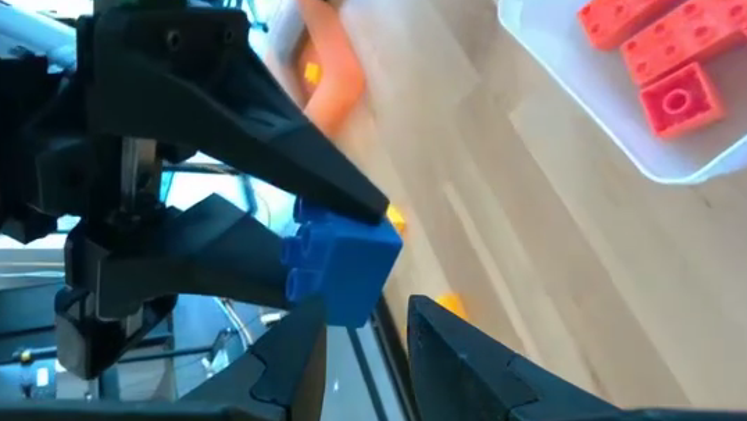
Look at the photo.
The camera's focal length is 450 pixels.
How far is the block at (342, 266) beyond where the jaws currently end, along the gripper axis, in m? Roughly is fine. Just the number.
=> 0.02
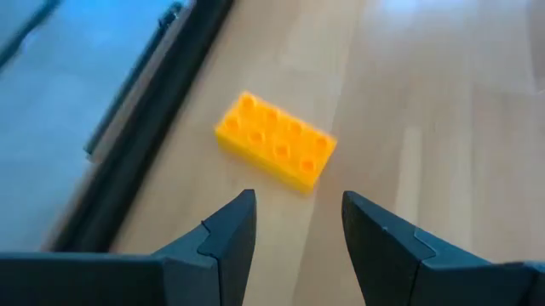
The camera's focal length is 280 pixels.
How far is the brick at (276, 141) beyond where the jaws currently end, along the gripper axis, in m? Roughly is fine. Just the number.
=> 0.06
